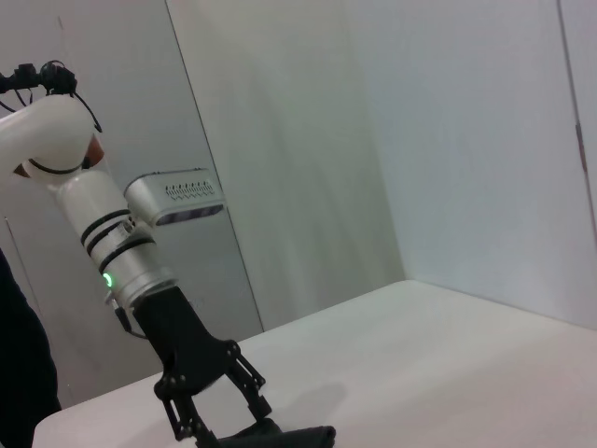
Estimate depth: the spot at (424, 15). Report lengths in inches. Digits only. 28.4
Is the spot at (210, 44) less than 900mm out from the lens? no
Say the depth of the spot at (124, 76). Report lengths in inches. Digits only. 70.7
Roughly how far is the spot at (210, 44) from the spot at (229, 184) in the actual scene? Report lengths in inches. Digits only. 18.2
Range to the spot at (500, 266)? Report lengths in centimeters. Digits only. 71.9
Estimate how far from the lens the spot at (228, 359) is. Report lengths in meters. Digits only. 0.517
